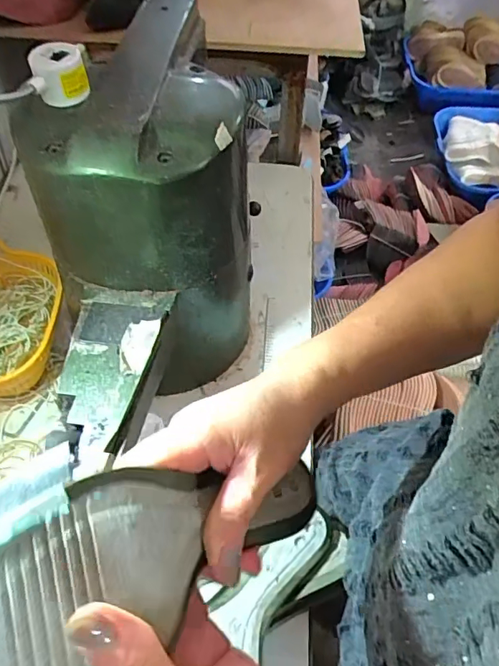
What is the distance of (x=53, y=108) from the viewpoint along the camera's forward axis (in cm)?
40.4

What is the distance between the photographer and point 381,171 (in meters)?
1.975

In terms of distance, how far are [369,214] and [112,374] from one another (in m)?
1.563

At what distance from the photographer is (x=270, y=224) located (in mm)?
839

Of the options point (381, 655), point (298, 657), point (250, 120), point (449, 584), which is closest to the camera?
point (449, 584)

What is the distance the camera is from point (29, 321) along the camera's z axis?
60.2cm

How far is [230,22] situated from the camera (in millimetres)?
889

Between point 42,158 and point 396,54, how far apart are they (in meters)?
2.444

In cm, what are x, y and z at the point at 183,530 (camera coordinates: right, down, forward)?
(-3.1, 9.2, 23.0)

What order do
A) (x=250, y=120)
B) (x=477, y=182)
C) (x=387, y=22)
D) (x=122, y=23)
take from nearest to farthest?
1. (x=122, y=23)
2. (x=250, y=120)
3. (x=477, y=182)
4. (x=387, y=22)

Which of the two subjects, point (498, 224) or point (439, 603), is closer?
point (439, 603)

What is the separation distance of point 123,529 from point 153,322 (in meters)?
0.265

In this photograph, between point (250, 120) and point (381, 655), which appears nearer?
point (381, 655)

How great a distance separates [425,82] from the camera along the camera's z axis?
7.572 ft

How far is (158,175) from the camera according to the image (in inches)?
15.13

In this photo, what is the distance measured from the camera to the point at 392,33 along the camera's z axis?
7.643ft

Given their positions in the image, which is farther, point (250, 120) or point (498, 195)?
point (498, 195)

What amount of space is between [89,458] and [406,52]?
2627 millimetres

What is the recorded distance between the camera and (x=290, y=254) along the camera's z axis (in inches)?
31.96

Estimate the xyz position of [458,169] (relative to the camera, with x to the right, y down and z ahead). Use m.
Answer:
(0.759, -0.592, 1.792)

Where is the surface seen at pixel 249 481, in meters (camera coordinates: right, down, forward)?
(0.000, 0.075, 0.250)

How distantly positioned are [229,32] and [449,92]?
146.4cm

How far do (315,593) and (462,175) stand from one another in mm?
1709
